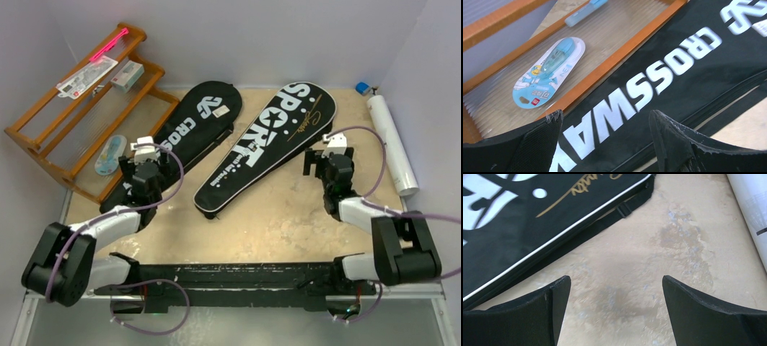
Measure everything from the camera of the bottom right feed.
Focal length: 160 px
In this image, is the long white tube seen at column 753, row 206 less than 20 centimeters from the tips of the fingers? Answer yes or no. Answer: No
